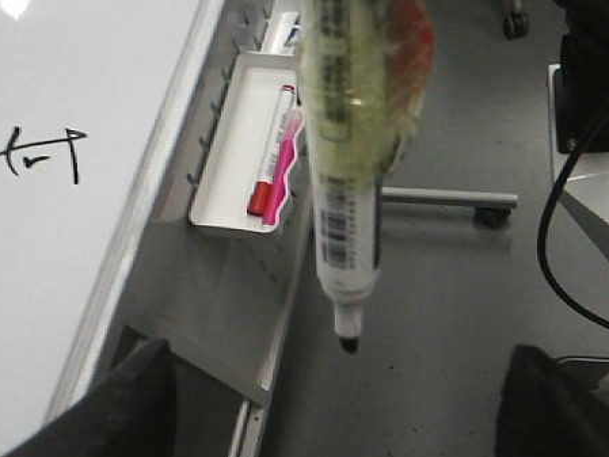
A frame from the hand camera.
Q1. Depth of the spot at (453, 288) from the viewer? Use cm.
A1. Roughly 130.1 cm.

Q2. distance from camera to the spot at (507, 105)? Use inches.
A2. Its depth is about 57.3 in.

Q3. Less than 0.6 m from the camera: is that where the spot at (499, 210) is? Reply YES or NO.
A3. NO

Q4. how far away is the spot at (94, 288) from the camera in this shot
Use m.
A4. 0.437 m.

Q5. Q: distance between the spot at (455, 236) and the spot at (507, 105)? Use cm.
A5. The distance is about 34.2 cm.

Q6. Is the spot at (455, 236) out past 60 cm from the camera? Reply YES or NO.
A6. YES

